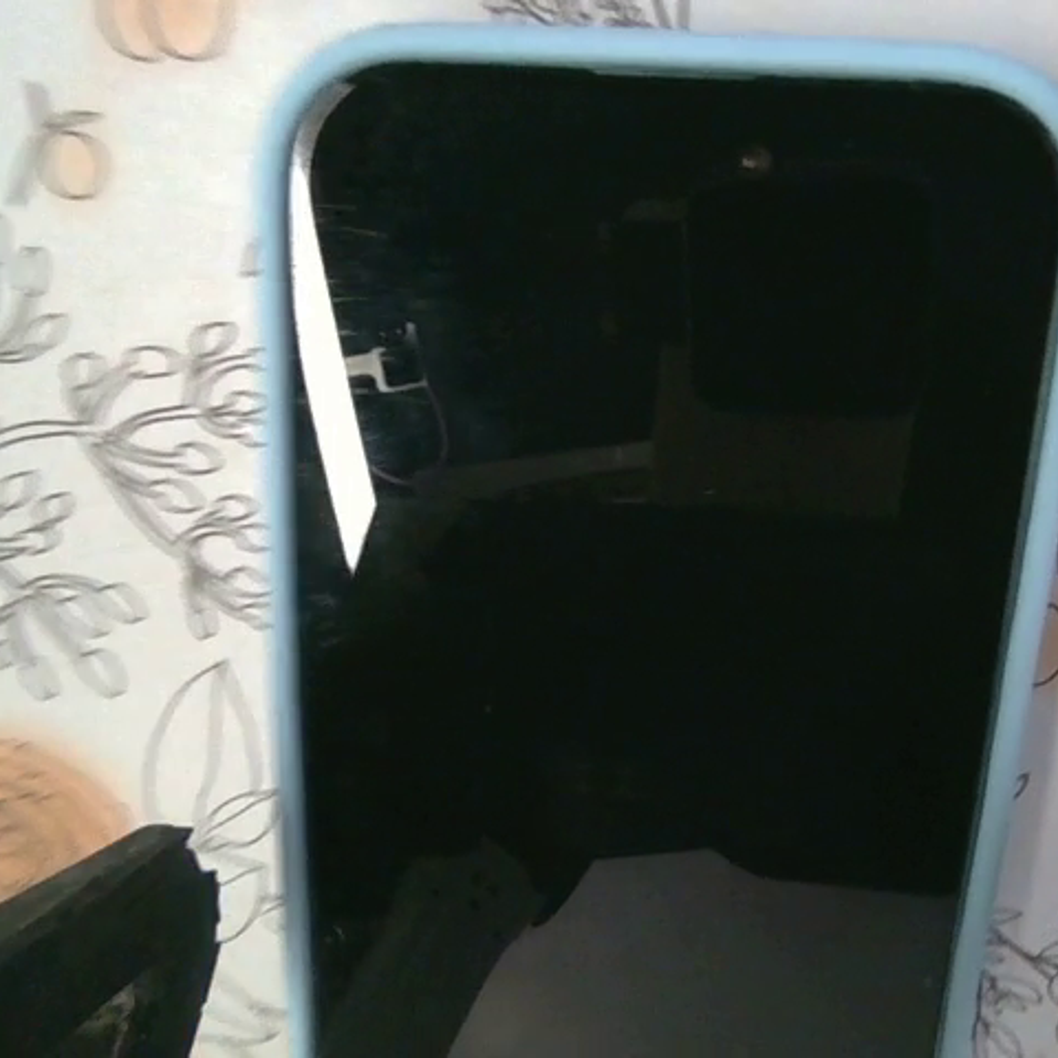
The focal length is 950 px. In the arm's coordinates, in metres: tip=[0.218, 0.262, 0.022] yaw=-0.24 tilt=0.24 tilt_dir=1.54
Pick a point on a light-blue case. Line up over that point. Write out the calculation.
Light-blue case: at (644, 54)
Where the gripper would land: (672, 804)
Gap right in the image ≈ -0.001 m
Gap up in the image ≈ 0.079 m
Image right, in the arm's axes = (cos(yaw), sin(yaw)) = (cos(-0.24), sin(-0.24)) = (0.971, -0.238)
Image up, in the arm's axes = (-sin(yaw), cos(yaw)) = (0.238, 0.971)
Move = gap right * image right + gap up * image up = -0.001 * (0.971, -0.238) + 0.079 * (0.238, 0.971) = (0.018, 0.077) m
Target = tip + move = (0.218, 0.262) + (0.018, 0.077) = (0.236, 0.339) m
Distance to move = sqrt(0.018^2 + 0.077^2) = 0.079 m
Lined up before moving (within 0.02 m)? 0.079 >= 0.02, so no
